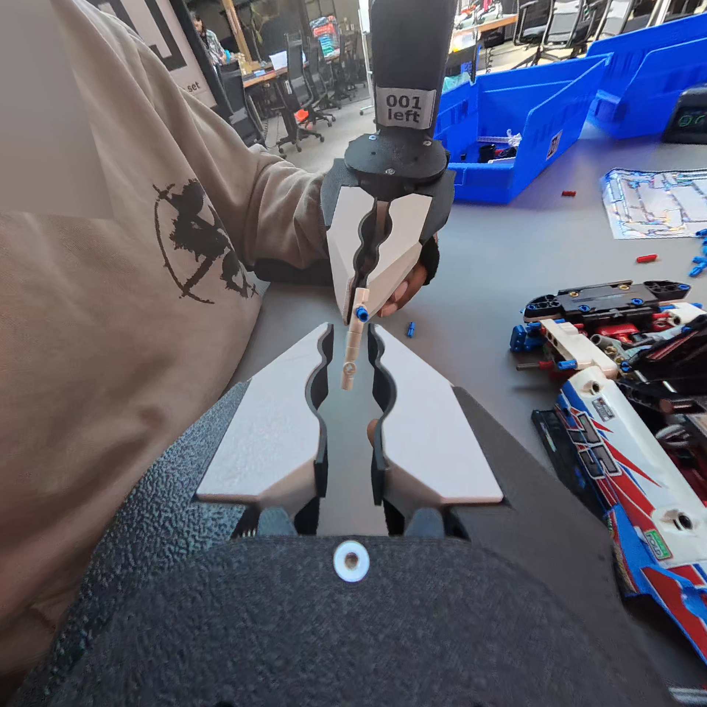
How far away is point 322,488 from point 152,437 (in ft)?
0.677

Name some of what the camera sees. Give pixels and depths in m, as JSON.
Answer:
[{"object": "part-built lego race car", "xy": [631, 421], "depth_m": 0.141}, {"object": "instruction sheet", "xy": [658, 203], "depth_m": 0.335}, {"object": "loose blue pin", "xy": [410, 329], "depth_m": 0.279}, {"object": "connector", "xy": [352, 344], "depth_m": 0.163}]

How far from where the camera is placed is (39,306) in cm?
17.2

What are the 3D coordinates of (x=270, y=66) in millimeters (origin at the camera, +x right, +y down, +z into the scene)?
(-1079, -3747, 3872)

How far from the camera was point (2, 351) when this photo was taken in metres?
0.155

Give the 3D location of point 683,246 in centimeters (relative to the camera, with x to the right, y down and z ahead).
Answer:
(31.2, -10.2, 28.1)

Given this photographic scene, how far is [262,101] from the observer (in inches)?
162.43

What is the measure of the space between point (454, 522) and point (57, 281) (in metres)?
0.248

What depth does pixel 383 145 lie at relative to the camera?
0.215 m

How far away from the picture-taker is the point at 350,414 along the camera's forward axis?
235 millimetres

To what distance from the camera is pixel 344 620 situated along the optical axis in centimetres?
4.3

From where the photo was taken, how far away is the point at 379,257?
0.176 meters

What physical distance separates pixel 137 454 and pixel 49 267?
134 millimetres

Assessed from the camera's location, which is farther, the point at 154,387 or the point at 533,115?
the point at 533,115

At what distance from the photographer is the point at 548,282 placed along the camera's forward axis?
0.286 m

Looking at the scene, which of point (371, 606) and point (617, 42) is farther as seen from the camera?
point (617, 42)

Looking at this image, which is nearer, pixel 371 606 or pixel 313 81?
pixel 371 606

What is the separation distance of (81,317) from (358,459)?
204mm
